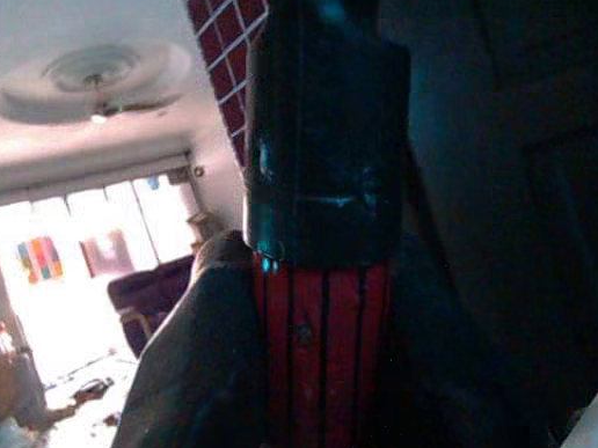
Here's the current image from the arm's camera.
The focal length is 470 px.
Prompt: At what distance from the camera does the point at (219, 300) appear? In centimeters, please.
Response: Approx. 6.4cm.

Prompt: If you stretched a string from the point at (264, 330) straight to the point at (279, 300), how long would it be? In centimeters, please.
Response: Approx. 0.5cm.

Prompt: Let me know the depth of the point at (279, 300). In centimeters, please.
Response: Approx. 6.3cm.

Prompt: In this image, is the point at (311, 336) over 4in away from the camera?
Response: Nope.

